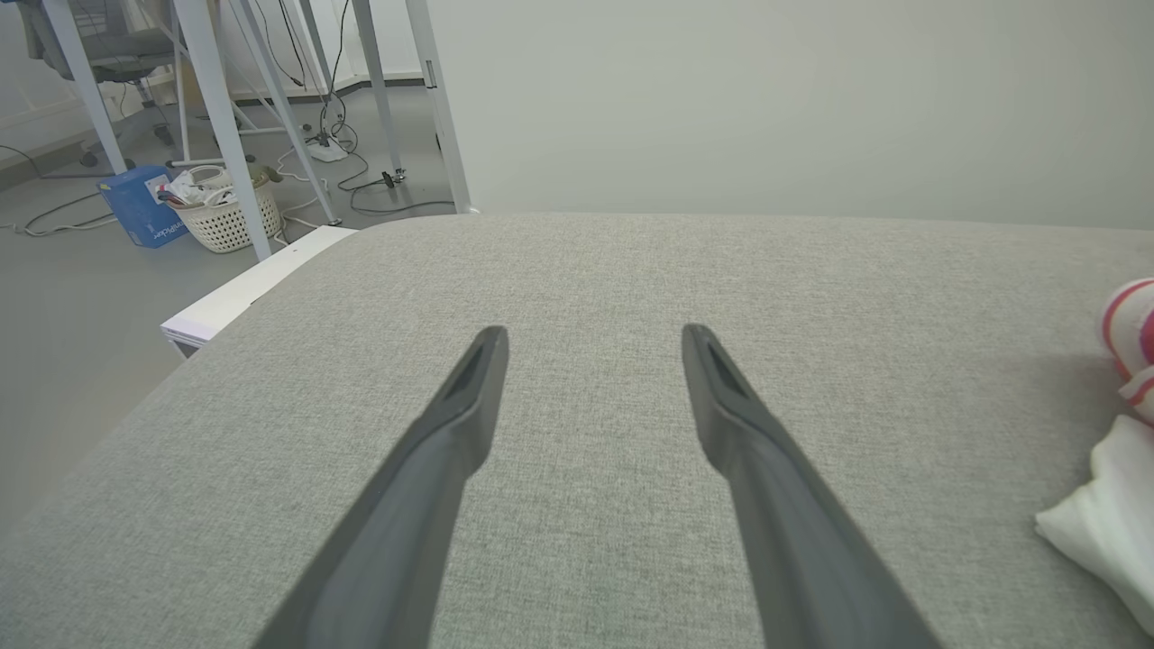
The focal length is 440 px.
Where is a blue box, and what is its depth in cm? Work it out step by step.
Pixel: (140, 208)
Endpoints: (129, 169), (159, 247)
Apparent span = √((159 − 129)² + (247 − 169)²) = 84 px
Actual span ≈ 22.4 cm
Distance from the camera = focal length × actual span / apparent span = 440 × 22.4 / 84 = 117.3 cm
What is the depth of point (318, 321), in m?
0.299
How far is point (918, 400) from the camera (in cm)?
20.2
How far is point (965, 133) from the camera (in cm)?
49.8
